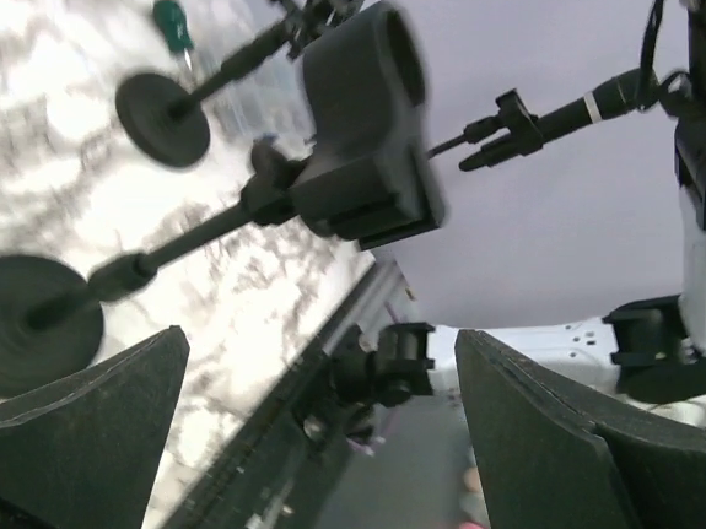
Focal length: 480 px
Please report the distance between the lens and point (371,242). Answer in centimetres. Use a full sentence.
Along the camera's viewing axis, point (371,242) is 19.8 centimetres out.
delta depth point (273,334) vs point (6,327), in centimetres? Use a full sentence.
Relative to point (6,327), point (273,334) is further back by 24.2 centimetres.
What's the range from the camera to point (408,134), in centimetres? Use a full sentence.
The camera is separated from point (408,134) by 18.1 centimetres.
